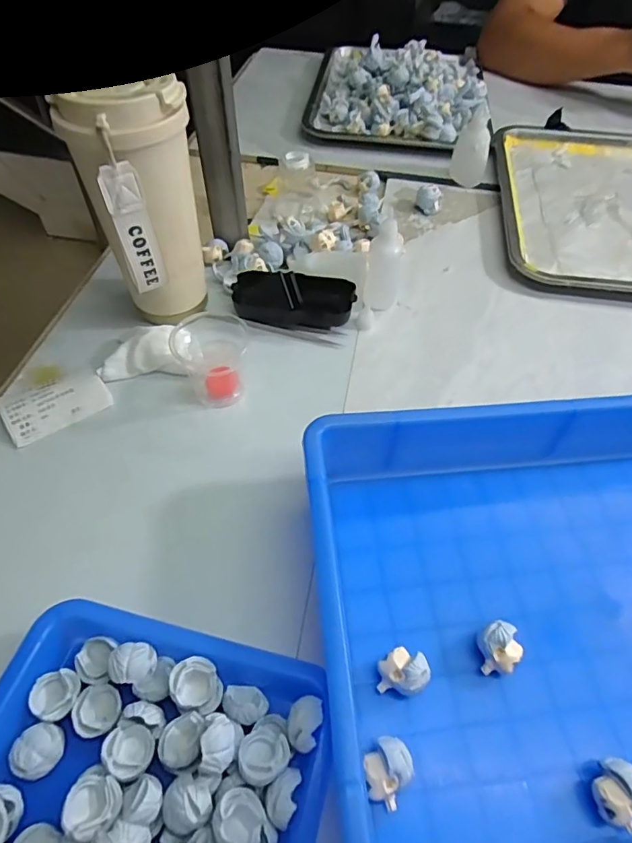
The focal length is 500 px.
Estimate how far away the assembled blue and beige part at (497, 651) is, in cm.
29.0
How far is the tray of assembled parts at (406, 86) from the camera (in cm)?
75.5
